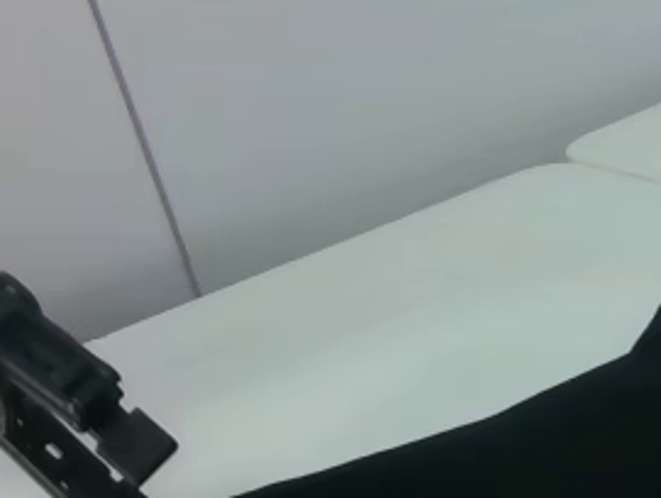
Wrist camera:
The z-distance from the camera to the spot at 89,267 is 85.4 cm.
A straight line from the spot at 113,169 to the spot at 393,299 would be 20.5 cm long.
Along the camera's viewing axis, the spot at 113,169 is 84.7 cm out.
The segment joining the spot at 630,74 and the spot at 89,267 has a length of 35.5 cm.
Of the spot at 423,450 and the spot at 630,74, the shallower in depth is the spot at 423,450.
